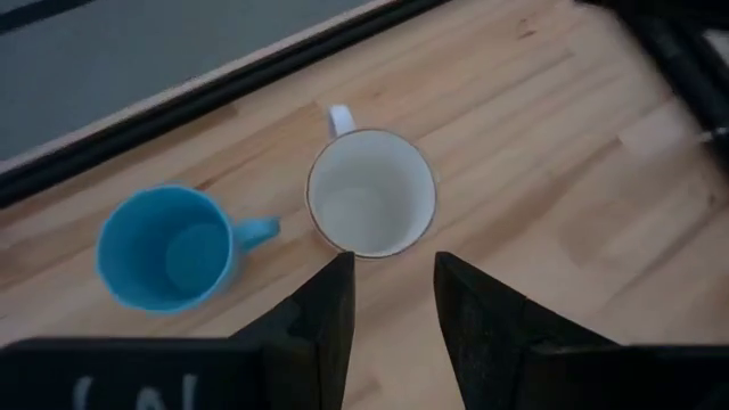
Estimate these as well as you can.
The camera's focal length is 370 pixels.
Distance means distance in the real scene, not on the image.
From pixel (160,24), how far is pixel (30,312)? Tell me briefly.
Between pixel (160,24) and pixel (30,312), the distance is 130.6 cm.
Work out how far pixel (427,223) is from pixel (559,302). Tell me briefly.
The Euclidean distance from pixel (427,223) to pixel (559,302) measures 22.7 cm.
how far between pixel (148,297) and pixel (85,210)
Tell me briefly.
From pixel (148,297) to pixel (85,210) it is 14.1 cm.
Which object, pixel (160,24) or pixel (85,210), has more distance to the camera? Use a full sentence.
Measured from the camera, the farther of pixel (160,24) and pixel (85,210) is pixel (160,24).
